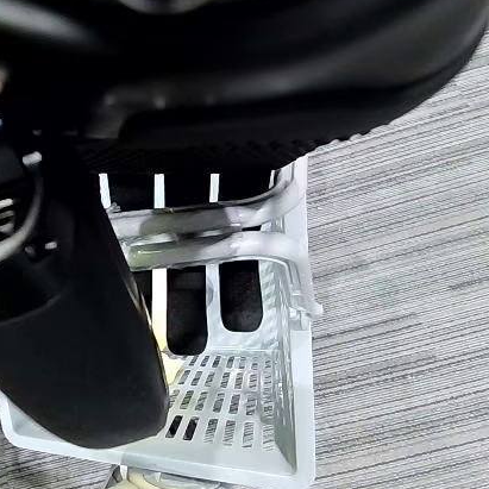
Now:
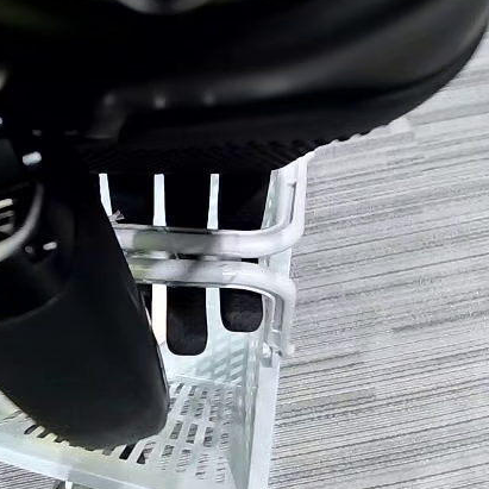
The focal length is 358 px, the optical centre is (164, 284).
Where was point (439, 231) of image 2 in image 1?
out of view
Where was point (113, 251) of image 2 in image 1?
on the gripper
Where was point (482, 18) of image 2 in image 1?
on the gripper
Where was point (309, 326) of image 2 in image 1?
[360, 291]
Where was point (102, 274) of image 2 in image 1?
on the gripper
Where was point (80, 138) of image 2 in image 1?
on the gripper
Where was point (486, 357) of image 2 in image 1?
out of view
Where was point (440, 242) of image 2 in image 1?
out of view
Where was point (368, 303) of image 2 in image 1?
[420, 263]
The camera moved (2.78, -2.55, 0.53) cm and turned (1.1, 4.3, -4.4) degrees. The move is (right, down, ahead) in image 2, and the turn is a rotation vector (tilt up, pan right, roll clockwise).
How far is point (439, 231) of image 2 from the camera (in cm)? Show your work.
Match in image 1: out of view, so can't triangulate
Estimated depth ≈ 62.4 cm
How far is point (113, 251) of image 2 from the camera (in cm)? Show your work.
Match in image 1: it moves with the camera, so can't triangulate
Estimated depth ≈ 6.2 cm
